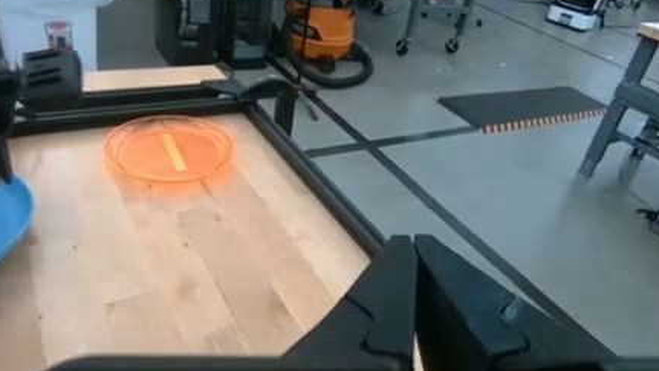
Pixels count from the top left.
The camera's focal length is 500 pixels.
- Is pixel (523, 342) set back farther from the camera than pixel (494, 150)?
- no
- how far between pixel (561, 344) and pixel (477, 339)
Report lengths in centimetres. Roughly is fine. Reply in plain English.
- It comes to 1 centimetre.
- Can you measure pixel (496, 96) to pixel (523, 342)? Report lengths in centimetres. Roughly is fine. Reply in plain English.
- Around 316 centimetres, point to point.
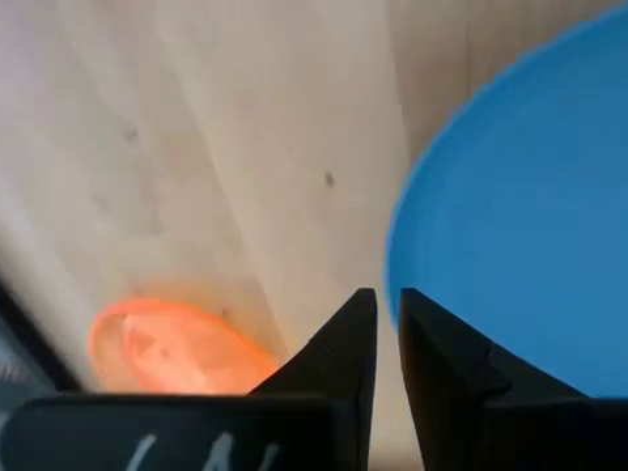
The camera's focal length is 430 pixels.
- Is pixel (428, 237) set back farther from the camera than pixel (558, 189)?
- yes
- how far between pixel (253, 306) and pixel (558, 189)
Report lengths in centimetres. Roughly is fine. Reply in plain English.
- It comes to 16 centimetres.
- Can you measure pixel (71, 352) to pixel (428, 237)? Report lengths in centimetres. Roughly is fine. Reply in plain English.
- Around 29 centimetres, point to point.
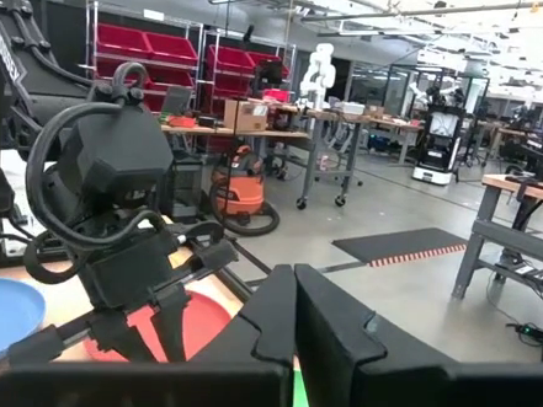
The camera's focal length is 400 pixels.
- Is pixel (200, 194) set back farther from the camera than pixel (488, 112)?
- no
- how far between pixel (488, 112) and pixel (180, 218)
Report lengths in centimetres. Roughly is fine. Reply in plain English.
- It comes to 447 centimetres.
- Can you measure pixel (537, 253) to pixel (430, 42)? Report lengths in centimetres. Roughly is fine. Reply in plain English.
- Around 413 centimetres, point to point.
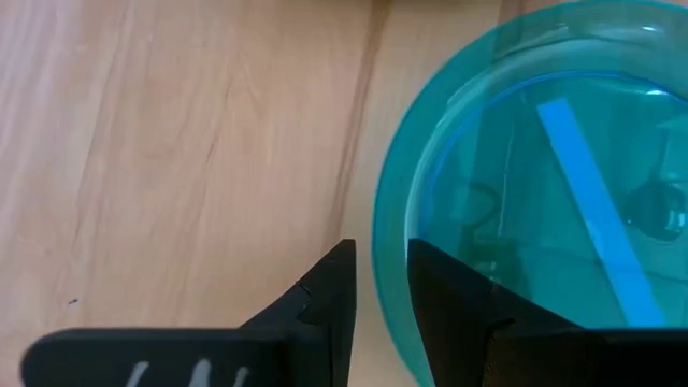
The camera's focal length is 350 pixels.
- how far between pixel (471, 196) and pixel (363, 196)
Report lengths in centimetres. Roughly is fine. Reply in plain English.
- It comes to 4 centimetres.
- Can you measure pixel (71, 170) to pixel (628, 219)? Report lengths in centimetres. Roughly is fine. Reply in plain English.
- Around 19 centimetres, point to point.
